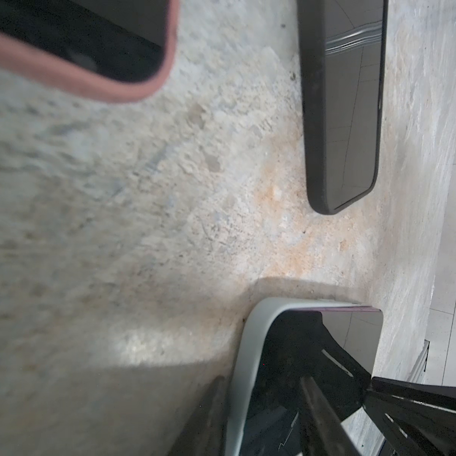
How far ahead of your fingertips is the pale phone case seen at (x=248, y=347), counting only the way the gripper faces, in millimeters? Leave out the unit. 8
